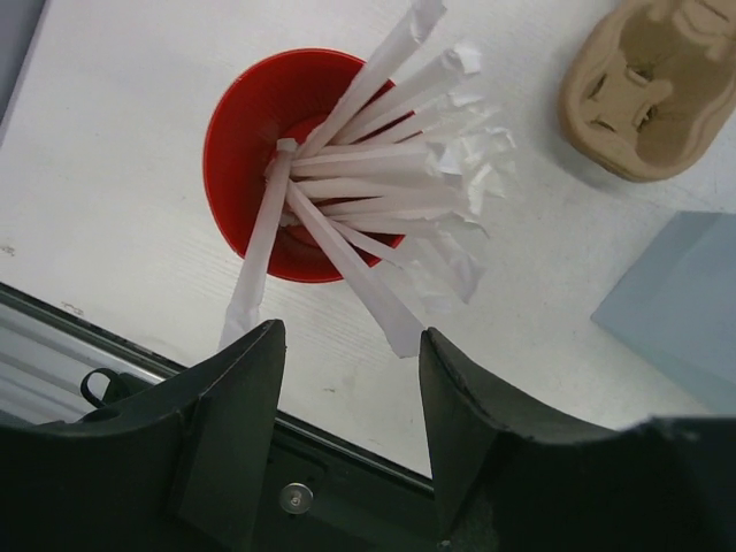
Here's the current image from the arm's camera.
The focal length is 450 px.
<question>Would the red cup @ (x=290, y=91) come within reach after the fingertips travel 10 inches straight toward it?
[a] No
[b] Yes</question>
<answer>b</answer>
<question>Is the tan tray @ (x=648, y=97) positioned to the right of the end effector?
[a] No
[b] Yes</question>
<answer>b</answer>
